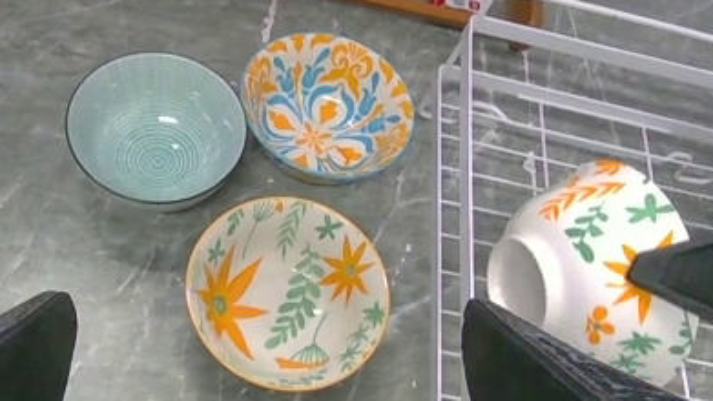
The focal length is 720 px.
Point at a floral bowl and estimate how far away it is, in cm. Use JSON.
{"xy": [329, 104], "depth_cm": 53.4}
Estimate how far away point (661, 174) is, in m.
0.578
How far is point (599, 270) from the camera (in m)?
0.321
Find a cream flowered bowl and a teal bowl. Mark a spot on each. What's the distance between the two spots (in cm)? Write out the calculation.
Cream flowered bowl: at (287, 296), depth ≈ 46.1 cm
Teal bowl: at (154, 119), depth ≈ 47.5 cm
Gap across the image ≈ 14.6 cm
Depth gap = 47.5 − 46.1 = 1.4 cm
Total distance = √(gap across the image² + depth gap²) = √(14.6² + 1.4²) = 14.7 cm
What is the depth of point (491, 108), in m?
0.544
